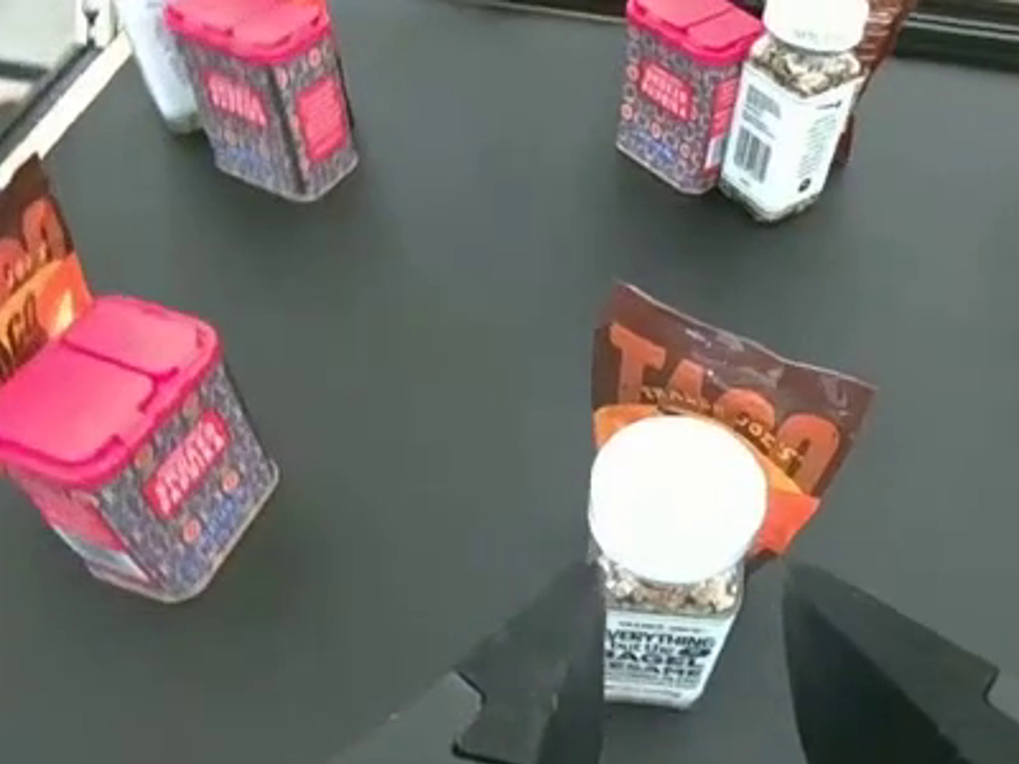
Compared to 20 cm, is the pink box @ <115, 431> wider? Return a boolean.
false

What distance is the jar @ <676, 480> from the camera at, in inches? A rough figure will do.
about 8 in

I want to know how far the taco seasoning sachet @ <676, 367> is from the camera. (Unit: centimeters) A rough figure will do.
about 23 cm

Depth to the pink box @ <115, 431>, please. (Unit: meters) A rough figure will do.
about 0.23 m

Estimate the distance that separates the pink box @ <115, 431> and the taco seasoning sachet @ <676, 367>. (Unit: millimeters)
about 161 mm

